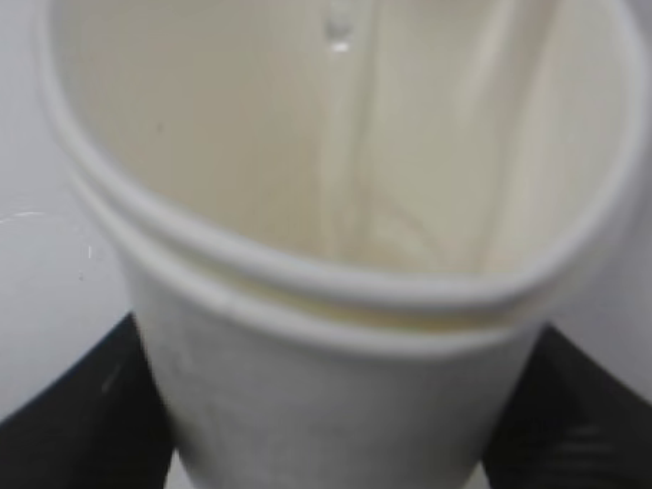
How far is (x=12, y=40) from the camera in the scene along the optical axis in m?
0.293

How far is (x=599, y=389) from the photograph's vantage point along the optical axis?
0.288 feet

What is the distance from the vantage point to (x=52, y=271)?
21.8cm

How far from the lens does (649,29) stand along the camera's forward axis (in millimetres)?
248

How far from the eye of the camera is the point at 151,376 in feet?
0.323

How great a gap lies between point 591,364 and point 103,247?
6.44 inches

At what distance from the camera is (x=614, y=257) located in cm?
19.4

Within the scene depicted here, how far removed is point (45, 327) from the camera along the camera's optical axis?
206mm

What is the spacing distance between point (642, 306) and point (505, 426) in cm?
10.0

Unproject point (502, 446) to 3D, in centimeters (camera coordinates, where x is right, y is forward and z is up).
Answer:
(2.6, 10.6, -2.9)

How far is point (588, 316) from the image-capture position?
184mm

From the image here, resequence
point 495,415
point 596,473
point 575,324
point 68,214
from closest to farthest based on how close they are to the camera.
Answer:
point 596,473 < point 495,415 < point 575,324 < point 68,214

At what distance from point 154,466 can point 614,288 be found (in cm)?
13.5

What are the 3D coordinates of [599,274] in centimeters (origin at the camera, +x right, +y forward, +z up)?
(7.4, 19.0, -0.8)

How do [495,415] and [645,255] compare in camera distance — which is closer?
[495,415]

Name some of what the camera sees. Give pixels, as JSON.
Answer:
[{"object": "water", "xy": [343, 5]}]

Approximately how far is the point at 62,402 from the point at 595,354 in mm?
136

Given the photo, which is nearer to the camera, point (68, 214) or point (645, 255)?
point (645, 255)
